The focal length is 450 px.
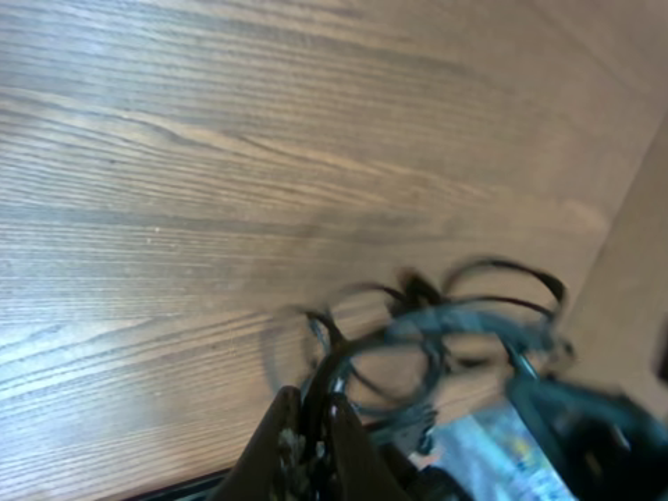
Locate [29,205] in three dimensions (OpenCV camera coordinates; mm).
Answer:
(-199, -30, 287)

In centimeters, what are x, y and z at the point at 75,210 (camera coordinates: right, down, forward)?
(-17.9, -2.7, 30.5)

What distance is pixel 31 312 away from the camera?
12.36 inches

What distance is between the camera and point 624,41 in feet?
2.19

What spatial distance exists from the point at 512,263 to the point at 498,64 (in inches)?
13.08

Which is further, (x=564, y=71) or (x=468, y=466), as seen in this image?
(x=468, y=466)

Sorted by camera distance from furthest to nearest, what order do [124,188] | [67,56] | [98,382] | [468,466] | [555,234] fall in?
[468,466], [555,234], [98,382], [124,188], [67,56]

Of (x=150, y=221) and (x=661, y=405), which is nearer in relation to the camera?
(x=150, y=221)

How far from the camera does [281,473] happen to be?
0.06 metres

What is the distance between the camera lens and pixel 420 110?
1.543 ft

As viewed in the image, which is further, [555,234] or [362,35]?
[555,234]

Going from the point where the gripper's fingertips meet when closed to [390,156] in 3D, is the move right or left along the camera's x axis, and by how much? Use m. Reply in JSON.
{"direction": "right", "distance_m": 0.062}

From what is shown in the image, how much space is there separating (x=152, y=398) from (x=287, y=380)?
0.508 ft

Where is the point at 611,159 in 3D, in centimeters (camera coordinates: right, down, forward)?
(48.5, -15.9, 80.0)

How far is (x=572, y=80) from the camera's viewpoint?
2.042 feet

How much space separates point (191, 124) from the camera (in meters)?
0.33

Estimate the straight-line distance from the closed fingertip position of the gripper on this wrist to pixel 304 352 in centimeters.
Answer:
42.4

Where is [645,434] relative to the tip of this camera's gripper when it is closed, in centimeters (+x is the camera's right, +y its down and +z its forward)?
(18.3, 7.2, 16.7)

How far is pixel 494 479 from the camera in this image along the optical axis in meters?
1.11

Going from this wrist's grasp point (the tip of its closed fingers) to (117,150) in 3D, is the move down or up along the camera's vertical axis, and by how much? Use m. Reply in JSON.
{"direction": "up", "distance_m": 0.103}

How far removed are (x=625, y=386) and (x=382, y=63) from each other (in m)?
0.85

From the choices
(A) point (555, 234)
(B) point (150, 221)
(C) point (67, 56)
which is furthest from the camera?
(A) point (555, 234)

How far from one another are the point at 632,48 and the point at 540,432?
663 mm

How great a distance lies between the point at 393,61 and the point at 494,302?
1.528 feet

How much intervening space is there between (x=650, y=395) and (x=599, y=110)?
56.1cm

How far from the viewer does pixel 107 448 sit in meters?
0.40

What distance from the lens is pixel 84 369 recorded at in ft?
1.17
